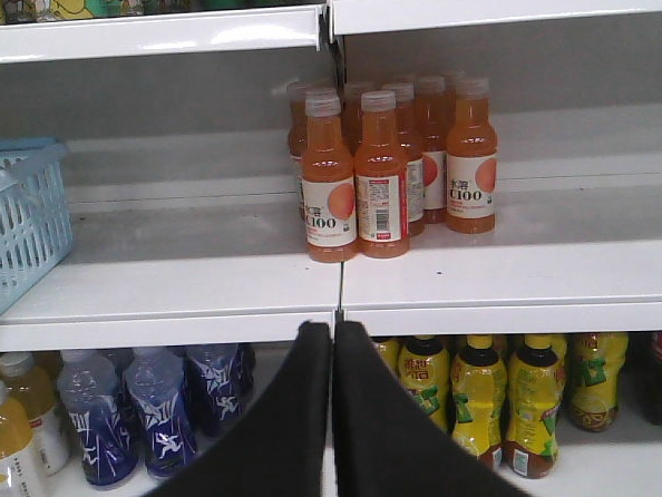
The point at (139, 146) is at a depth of 86.8 cm.
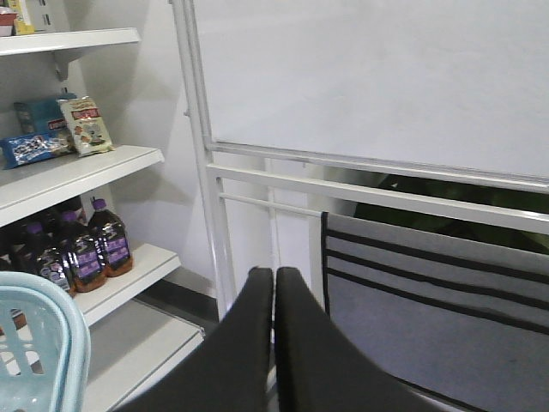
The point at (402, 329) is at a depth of 68.8 cm.
